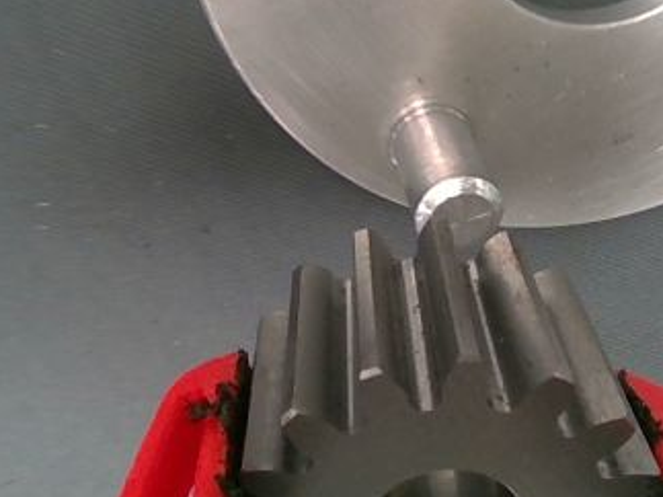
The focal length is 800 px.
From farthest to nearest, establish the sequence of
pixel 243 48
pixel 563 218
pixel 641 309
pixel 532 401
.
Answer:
1. pixel 641 309
2. pixel 563 218
3. pixel 243 48
4. pixel 532 401

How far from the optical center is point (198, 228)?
0.517 feet

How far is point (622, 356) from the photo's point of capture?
19.5cm

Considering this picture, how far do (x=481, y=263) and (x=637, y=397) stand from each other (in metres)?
0.021

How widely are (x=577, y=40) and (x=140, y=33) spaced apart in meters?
0.074

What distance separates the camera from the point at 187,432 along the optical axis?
81mm

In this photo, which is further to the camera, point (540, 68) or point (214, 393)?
point (540, 68)

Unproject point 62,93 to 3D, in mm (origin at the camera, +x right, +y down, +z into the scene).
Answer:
(-46, -27, 137)

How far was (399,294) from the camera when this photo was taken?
83mm

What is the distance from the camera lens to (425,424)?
74 millimetres

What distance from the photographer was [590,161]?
14.8 centimetres

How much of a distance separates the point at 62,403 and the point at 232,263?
55 mm

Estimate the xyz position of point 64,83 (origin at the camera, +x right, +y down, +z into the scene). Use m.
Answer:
(-0.046, -0.028, 0.136)

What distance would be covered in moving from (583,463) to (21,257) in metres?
0.119

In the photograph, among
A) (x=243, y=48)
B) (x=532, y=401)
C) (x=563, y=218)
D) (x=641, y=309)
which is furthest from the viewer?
(x=641, y=309)

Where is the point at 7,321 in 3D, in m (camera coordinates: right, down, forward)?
(-0.067, 0.015, 0.167)

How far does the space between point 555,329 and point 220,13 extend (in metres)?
0.073

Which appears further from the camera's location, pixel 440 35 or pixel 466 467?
pixel 440 35

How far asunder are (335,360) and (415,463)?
0.013m

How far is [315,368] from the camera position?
0.258 feet

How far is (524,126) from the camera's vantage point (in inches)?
5.58

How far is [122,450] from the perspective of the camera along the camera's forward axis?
0.636 feet

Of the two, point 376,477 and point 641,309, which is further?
point 641,309
